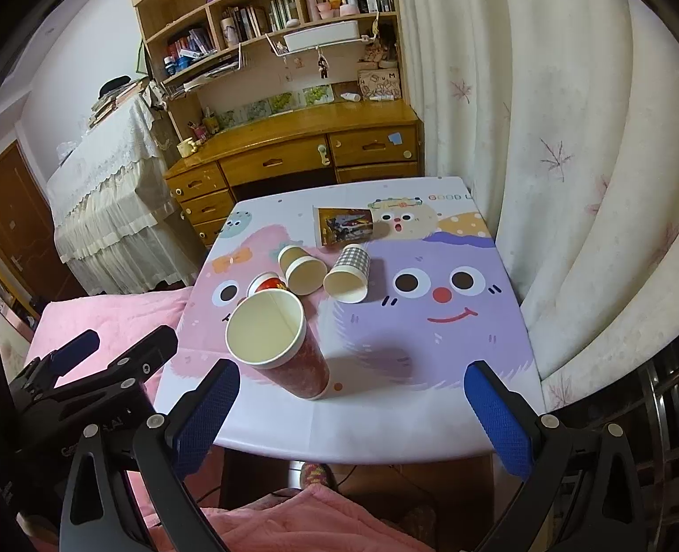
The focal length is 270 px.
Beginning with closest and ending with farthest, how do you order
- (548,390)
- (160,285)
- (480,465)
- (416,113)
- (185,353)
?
(548,390) < (185,353) < (480,465) < (416,113) < (160,285)

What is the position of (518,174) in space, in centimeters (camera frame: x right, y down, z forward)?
(28.8, -16.9, 34.7)

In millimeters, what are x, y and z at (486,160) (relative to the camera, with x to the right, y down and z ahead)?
(318, -258, 490)

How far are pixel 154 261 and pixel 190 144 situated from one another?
77.9cm

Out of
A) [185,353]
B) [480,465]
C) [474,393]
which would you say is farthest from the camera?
[480,465]

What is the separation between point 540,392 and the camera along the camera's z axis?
303mm

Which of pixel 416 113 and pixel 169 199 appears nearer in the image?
pixel 416 113

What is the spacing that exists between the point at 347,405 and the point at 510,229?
0.416 meters

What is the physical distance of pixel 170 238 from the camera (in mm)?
1329

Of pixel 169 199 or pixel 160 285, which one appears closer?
pixel 169 199

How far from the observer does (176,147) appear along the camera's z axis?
125.6 centimetres

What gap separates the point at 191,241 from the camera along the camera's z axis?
4.926 feet

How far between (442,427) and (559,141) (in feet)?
1.428

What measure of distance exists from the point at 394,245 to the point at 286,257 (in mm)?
223

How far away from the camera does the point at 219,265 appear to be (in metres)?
0.632

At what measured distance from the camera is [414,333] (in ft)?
1.376

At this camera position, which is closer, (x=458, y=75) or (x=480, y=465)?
(x=458, y=75)

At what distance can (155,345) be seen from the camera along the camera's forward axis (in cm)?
12.5

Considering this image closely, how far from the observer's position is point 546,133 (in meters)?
0.259

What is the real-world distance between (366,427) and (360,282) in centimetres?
23.0

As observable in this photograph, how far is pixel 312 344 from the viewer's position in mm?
297

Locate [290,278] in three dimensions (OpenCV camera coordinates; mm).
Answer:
(-87, 4, 473)

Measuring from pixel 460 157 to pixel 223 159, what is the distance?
3.244 ft
